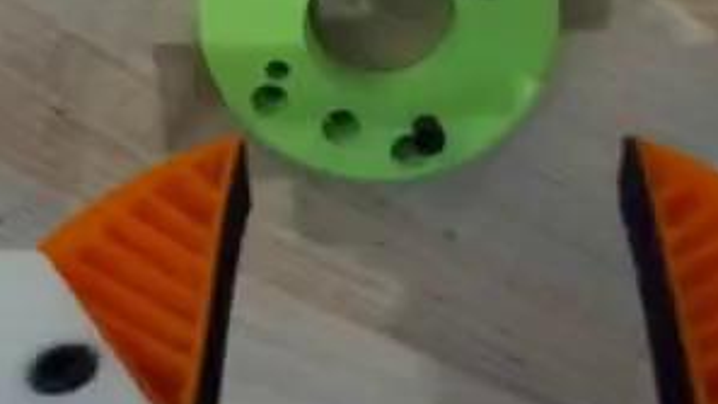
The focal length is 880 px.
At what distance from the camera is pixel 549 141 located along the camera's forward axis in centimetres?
25.2

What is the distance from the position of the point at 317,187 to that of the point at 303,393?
79 millimetres

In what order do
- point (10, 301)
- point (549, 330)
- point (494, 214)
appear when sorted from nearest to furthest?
point (10, 301), point (494, 214), point (549, 330)

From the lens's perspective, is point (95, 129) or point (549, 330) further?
point (549, 330)

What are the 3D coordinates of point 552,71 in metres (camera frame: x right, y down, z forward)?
(0.054, -0.036, 0.241)

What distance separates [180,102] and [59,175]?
0.138ft

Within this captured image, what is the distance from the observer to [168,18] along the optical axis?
0.767ft

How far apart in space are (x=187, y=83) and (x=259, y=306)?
7.7 cm

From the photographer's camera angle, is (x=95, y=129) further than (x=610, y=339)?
No

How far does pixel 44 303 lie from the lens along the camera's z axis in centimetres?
17.0

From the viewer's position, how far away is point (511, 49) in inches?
8.50

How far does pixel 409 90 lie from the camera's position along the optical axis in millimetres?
225

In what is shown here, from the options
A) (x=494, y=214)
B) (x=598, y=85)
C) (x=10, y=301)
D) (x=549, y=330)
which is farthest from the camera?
(x=549, y=330)

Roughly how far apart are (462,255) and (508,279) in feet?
0.058

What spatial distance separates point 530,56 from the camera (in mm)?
217

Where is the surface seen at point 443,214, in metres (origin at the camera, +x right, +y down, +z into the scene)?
(0.026, 0.003, 0.265)

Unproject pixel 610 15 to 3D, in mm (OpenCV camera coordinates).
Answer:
(68, -51, 232)

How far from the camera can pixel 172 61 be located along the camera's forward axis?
240 millimetres

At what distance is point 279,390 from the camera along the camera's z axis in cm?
30.0

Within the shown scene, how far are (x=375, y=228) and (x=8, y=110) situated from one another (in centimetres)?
10.7

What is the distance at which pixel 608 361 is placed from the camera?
0.968 ft

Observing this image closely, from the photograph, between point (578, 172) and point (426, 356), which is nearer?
point (578, 172)

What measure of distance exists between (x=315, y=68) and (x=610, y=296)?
0.128 metres
